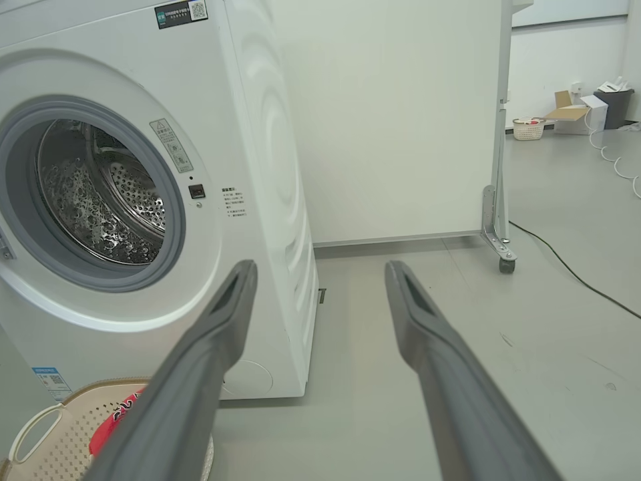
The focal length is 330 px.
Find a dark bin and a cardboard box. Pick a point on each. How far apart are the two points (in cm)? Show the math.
Dark bin: pixel (618, 99), depth ≈ 238.9 cm
Cardboard box: pixel (567, 114), depth ≈ 246.1 cm
Difference across the image ≈ 38.3 cm
Depth difference = 246.1 - 238.9 = 7.2 cm
Straight-line distance = sqrt(difference across the image^2 + depth difference^2) = sqrt(38.3^2 + 7.2^2) = 39.0 cm
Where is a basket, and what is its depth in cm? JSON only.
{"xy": [57, 459], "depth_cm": 54.3}
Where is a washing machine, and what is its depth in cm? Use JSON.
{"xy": [28, 91], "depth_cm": 44.1}
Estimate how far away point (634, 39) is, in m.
2.268
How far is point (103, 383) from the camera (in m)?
0.610
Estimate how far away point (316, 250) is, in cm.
131.6
